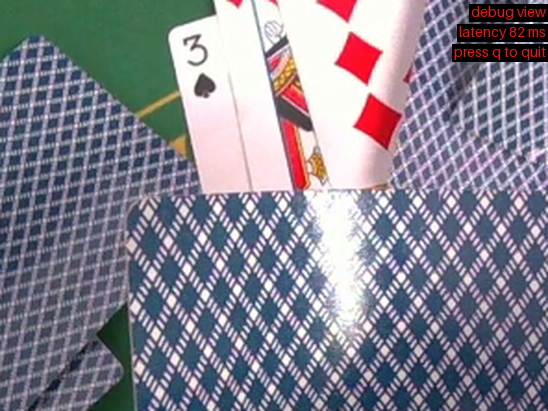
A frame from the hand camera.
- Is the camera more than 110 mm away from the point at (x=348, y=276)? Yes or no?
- No
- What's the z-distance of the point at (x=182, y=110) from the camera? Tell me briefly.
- It's roughly 190 mm from the lens.
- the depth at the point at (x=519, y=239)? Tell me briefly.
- Depth: 76 mm.
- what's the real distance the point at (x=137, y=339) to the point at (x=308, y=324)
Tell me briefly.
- Straight line: 18 mm.
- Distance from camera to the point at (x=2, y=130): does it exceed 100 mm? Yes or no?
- Yes
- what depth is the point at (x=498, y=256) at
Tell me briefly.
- Approximately 76 mm.
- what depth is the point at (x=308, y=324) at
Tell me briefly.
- Maybe 79 mm.
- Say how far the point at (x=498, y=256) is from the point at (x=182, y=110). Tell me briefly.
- 126 mm or so.
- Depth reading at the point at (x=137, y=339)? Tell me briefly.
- That's 80 mm.
